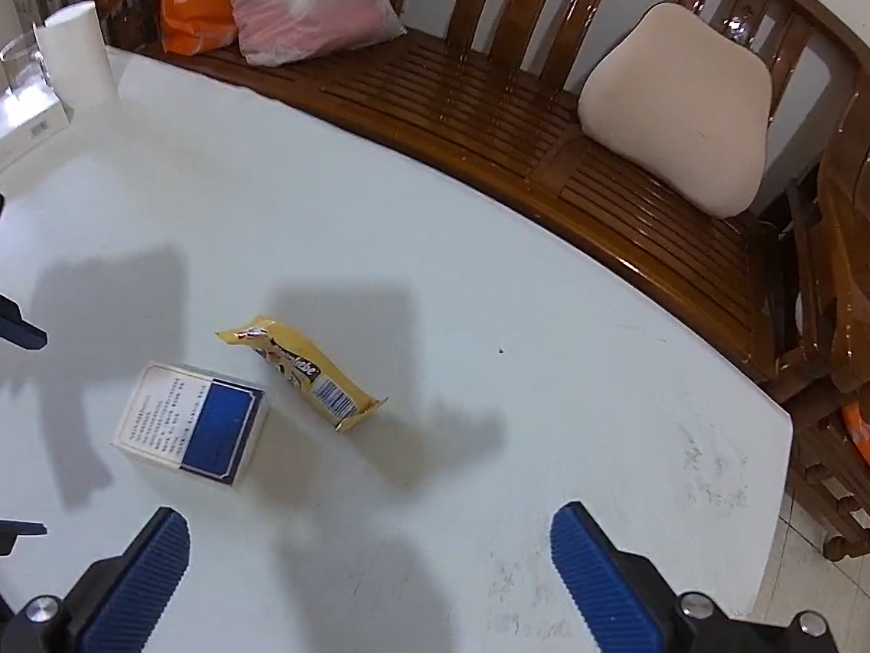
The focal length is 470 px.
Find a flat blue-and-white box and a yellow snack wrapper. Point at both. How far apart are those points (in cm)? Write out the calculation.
Flat blue-and-white box: pixel (194, 421), depth ≈ 26.0 cm
Yellow snack wrapper: pixel (307, 373), depth ≈ 26.8 cm
Offset in the image plane ≈ 7.2 cm
Depth offset = 26.8 − 26.0 = 0.8 cm
Distance = √(offset in the image plane² + depth offset²) = √(7.2² + 0.8²) = 7.2 cm
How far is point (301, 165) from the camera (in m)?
0.382
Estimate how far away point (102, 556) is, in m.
0.239
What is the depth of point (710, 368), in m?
0.330
